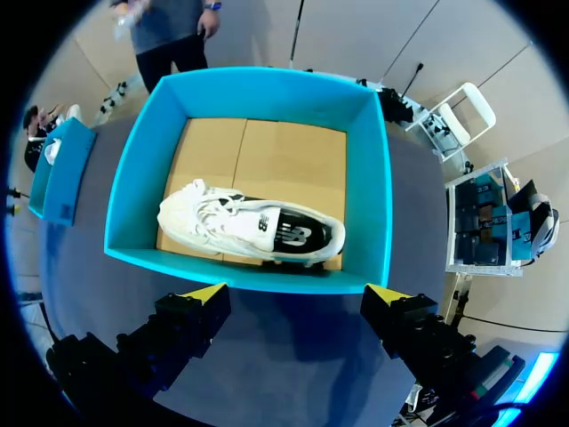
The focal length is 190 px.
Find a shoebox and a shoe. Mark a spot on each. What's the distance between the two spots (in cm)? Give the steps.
Shoebox: pixel (277, 102), depth ≈ 29.2 cm
Shoe: pixel (212, 220), depth ≈ 22.5 cm
Difference across the image ≈ 22.5 cm
Depth difference = 29.2 - 22.5 = 6.7 cm
Straight-line distance = √(difference across the image² + depth difference²) = √(22.5² + 6.7²) = 23.5 cm
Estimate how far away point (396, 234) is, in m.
0.355
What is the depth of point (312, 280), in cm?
21.4
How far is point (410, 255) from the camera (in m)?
0.353
